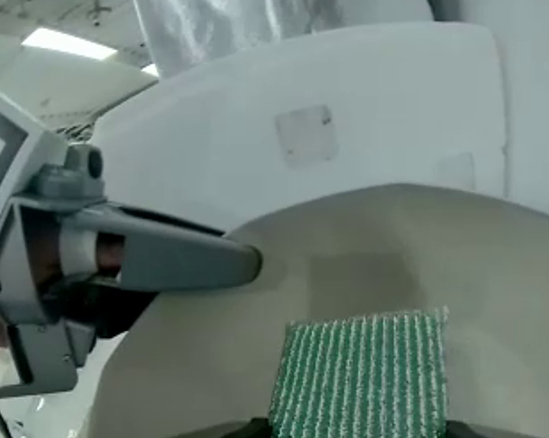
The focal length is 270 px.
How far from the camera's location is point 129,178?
0.300 metres

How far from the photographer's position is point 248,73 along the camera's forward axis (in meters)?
0.274

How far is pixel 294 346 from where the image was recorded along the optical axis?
103 mm

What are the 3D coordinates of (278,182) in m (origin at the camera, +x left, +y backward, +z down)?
(-0.004, -0.299, -0.039)

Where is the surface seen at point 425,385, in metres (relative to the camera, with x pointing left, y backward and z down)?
(-0.053, -0.073, 0.059)

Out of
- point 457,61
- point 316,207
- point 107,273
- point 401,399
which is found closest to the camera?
point 401,399

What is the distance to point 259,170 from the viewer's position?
29.5 cm

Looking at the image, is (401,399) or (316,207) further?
(316,207)

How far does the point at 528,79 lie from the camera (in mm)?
216

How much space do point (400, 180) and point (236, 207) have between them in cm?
18.7

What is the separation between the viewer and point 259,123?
0.284m

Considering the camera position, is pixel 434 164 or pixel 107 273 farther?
pixel 434 164

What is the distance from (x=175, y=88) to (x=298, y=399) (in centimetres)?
30.0

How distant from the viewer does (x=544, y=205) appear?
222 mm

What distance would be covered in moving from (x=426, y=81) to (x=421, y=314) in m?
0.281

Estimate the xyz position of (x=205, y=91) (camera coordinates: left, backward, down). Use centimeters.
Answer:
(7.1, -27.9, -12.8)

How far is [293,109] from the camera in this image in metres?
0.280

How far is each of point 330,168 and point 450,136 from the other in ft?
0.489

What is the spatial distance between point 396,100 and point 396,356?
276 mm

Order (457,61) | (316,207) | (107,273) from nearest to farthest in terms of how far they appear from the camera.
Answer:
(107,273) → (316,207) → (457,61)

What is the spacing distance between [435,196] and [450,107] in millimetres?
173

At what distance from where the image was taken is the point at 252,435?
7.0 cm

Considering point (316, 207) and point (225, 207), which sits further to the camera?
point (225, 207)
